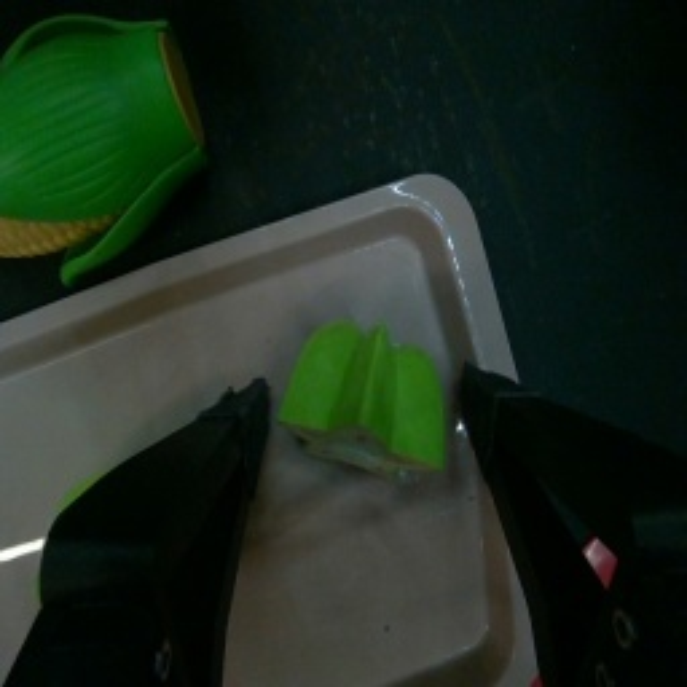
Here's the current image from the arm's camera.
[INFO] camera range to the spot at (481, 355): 0.149 meters
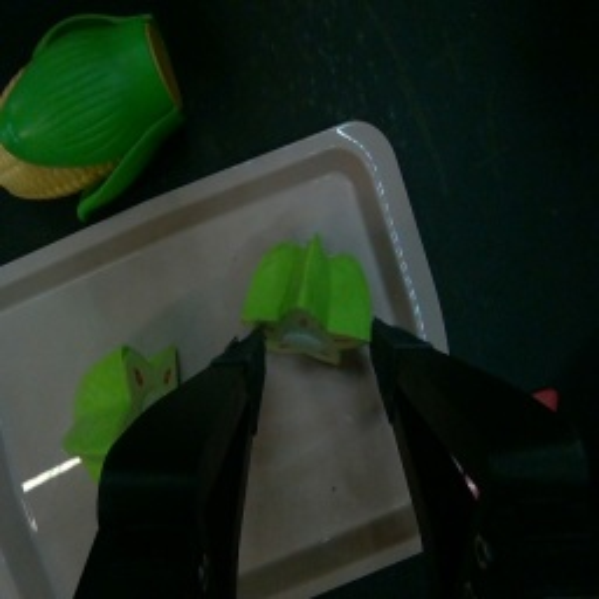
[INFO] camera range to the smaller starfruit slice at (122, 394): 0.141 meters
